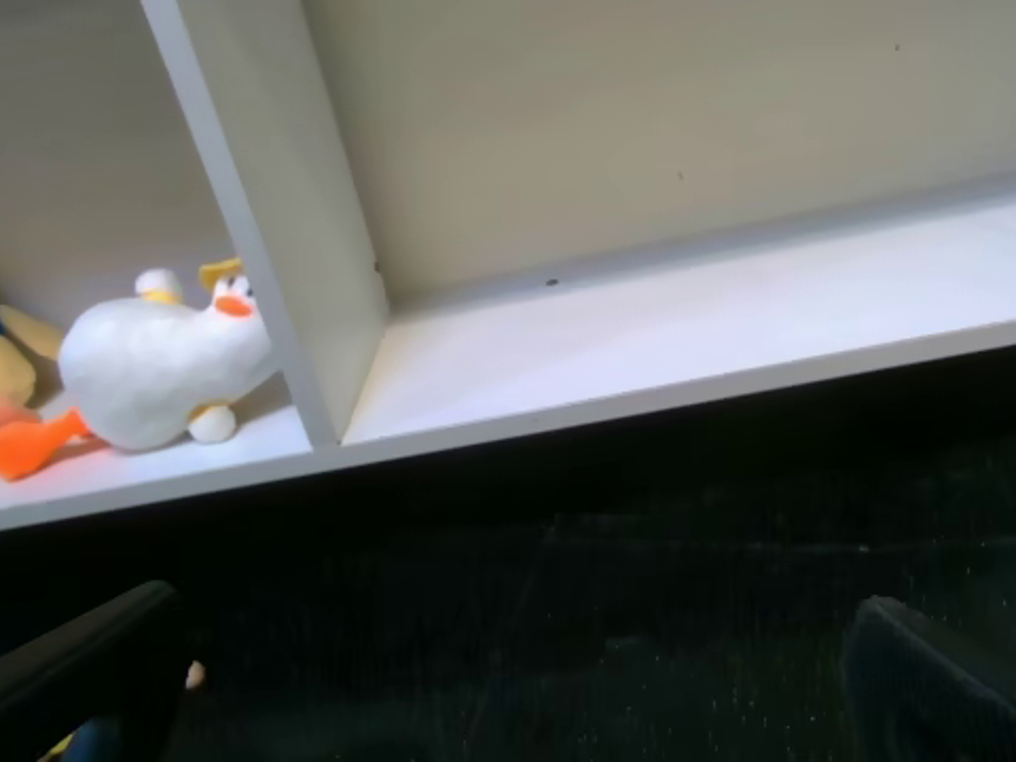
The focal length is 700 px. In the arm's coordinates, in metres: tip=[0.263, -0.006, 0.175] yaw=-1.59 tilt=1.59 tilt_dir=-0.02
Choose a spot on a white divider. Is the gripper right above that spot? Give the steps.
White divider: pixel (236, 45)
Where the gripper would land: below the image
Error right in the image: about -0.106 m
Error up in the image: about 0.243 m
Image right, in the arm's axes = (cos(yaw), sin(yaw)) = (cos(-1.59), sin(-1.59)) = (-0.019, -1.000)
Image up, in the arm's axes = (-sin(yaw), cos(yaw)) = (1.000, -0.019)
Move = error right * image right + error up * image up = -0.106 * (-0.019, -1.000) + 0.243 * (1.000, -0.019) = (0.245, 0.101) m
New position = tip + move = (0.263, -0.006) + (0.245, 0.101) = (0.508, 0.095) m
Length of the move = sqrt(0.245^2 + 0.101^2) = 0.265 m
Lined up (within 0.02 m)? 0.265 >= 0.02, so no
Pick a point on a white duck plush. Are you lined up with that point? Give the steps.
White duck plush: pixel (166, 360)
Where the gripper would land: below the image
Error right in the image: about -0.186 m
Error up in the image: about 0.223 m
Image right, in the arm's axes = (cos(yaw), sin(yaw)) = (cos(-1.59), sin(-1.59)) = (-0.019, -1.000)
Image up, in the arm's axes = (-sin(yaw), cos(yaw)) = (1.000, -0.019)
Move = error right * image right + error up * image up = -0.186 * (-0.019, -1.000) + 0.223 * (1.000, -0.019) = (0.227, 0.182) m
New position = tip + move = (0.263, -0.006) + (0.227, 0.182) = (0.490, 0.176) m
Length of the move = sqrt(0.227^2 + 0.182^2) = 0.291 m
Lined up (within 0.02 m)? 0.291 >= 0.02, so no
